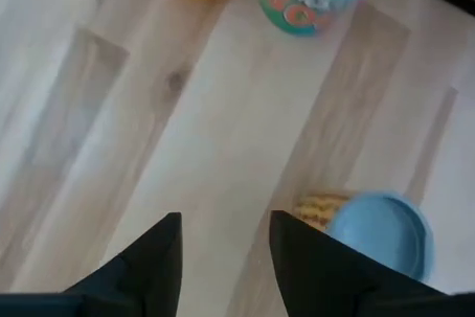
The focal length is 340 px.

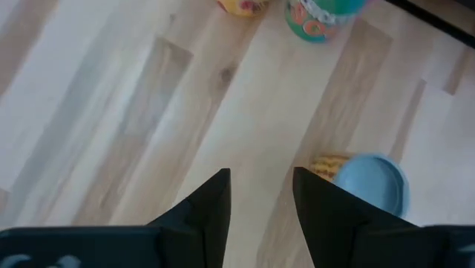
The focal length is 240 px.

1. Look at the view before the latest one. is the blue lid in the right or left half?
right
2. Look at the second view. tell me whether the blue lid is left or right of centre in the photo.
right
